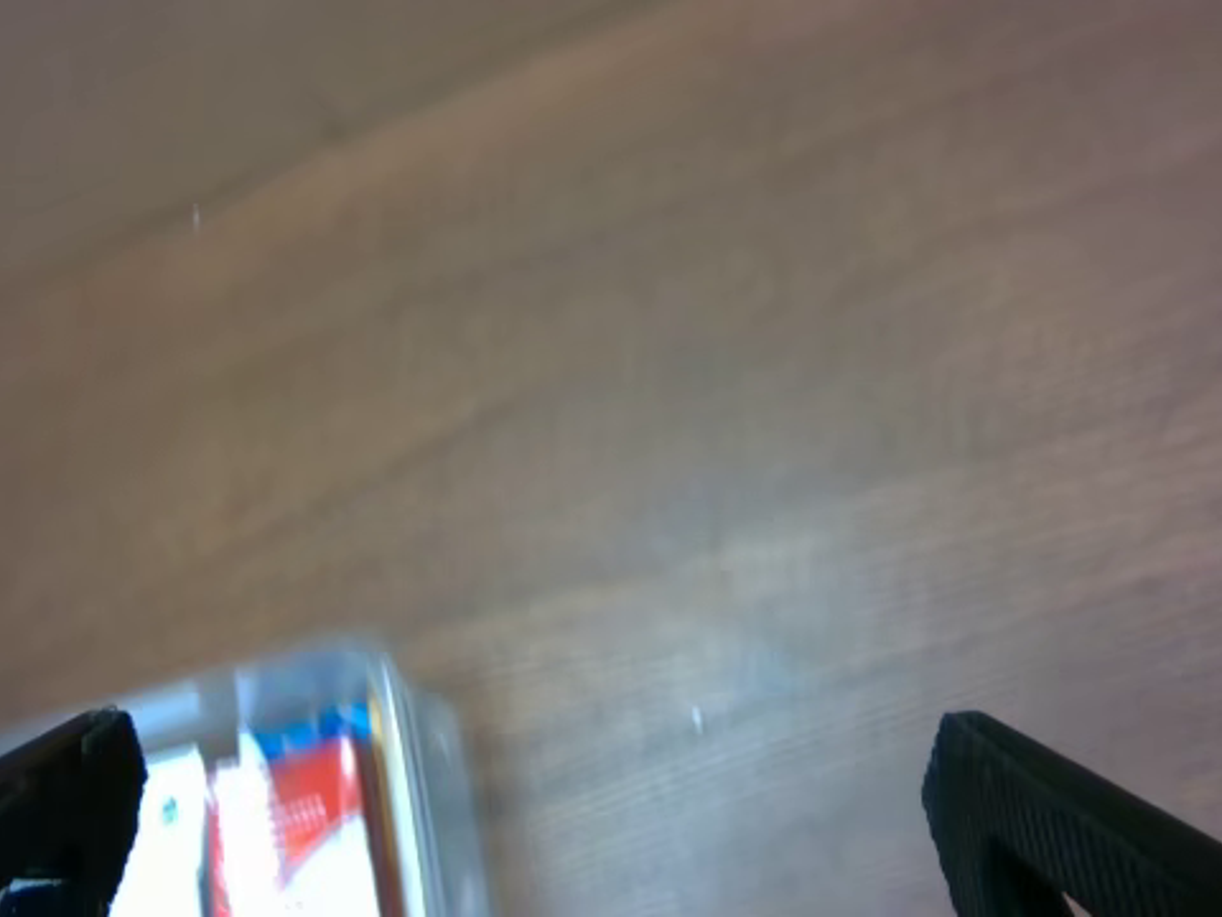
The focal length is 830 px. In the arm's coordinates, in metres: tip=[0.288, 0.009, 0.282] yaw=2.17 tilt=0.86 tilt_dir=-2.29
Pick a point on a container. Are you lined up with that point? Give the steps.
Container: at (255, 717)
Where the gripper would land, going straight down: (712, 792)
Error right in the image ≈ -0.218 m
Error up in the image ≈ 0.032 m
Image right, in the arm's axes = (cos(yaw), sin(yaw)) = (cos(2.17), sin(2.17)) = (-0.564, 0.826)
Image up, in the arm's axes = (-sin(yaw), cos(yaw)) = (-0.826, -0.564)
Move = error right · image right + error up · image up = -0.218 · (-0.564, 0.826) + 0.032 · (-0.826, -0.564) = (0.097, -0.198) m
Target = tip + move = (0.288, 0.009) + (0.097, -0.198) = (0.385, -0.189) m
Length of the move = √(0.097² + (-0.198)²) = 0.220 m
Lined up (within 0.02 m)? 0.220 ≥ 0.02, so no
